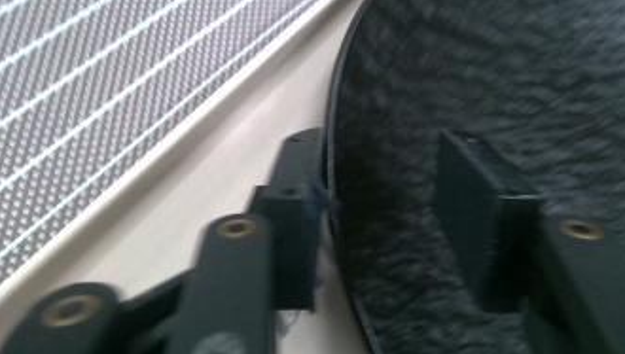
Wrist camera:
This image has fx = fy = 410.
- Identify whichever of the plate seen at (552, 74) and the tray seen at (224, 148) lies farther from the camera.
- the plate
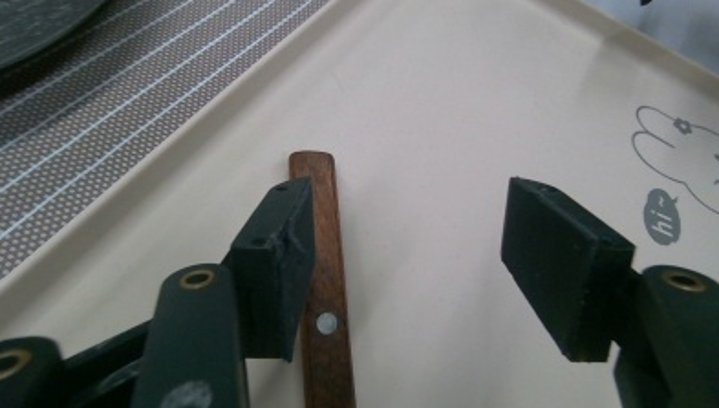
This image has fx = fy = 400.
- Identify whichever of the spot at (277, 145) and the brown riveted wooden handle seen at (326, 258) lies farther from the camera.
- the spot at (277, 145)
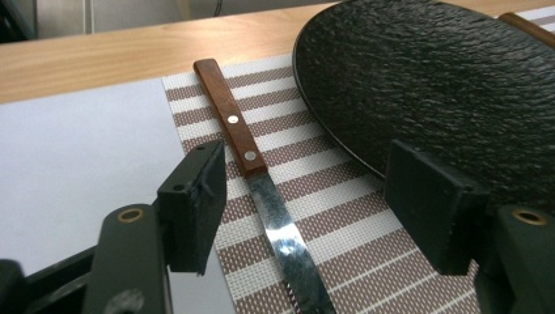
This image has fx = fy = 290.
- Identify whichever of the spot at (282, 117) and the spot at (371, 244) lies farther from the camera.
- the spot at (282, 117)
